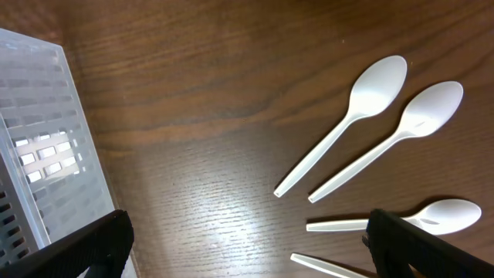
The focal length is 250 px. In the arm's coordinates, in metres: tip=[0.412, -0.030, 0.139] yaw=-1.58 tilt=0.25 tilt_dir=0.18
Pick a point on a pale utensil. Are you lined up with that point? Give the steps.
Pale utensil: at (450, 215)
Spot straight below the gripper: (252, 146)
Gap right in the image ≈ 0.192 m
Gap up in the image ≈ -0.064 m
Image right, in the arm's axes = (cos(yaw), sin(yaw)) = (cos(-1.58), sin(-1.58)) = (-0.009, -1.000)
Image up, in the arm's axes = (-sin(yaw), cos(yaw)) = (1.000, -0.009)
Move = gap right × image right + gap up × image up = 0.192 × (-0.009, -1.000) + (-0.064) × (1.000, -0.009) = (-0.066, -0.191) m
Target = tip + move = (0.412, -0.030) + (-0.066, -0.191) = (0.346, -0.221) m
Distance to move = √((-0.066)² + (-0.191)²) = 0.202 m
Lined up (within 0.02 m)? 0.202 ≥ 0.02, so no
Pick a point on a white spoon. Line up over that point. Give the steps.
White spoon: at (378, 85)
Spot straight below the gripper: (252, 146)
Gap right in the image ≈ 0.108 m
Gap up in the image ≈ 0.058 m
Image right, in the arm's axes = (cos(yaw), sin(yaw)) = (cos(-1.58), sin(-1.58)) = (-0.009, -1.000)
Image up, in the arm's axes = (-sin(yaw), cos(yaw)) = (1.000, -0.009)
Move = gap right × image right + gap up × image up = 0.108 × (-0.009, -1.000) + 0.058 × (1.000, -0.009) = (0.057, -0.109) m
Target = tip + move = (0.412, -0.030) + (0.057, -0.109) = (0.469, -0.139) m
Distance to move = √(0.057² + (-0.109)²) = 0.123 m
Lined up before the move (within 0.02 m)? 0.123 ≥ 0.02, so no
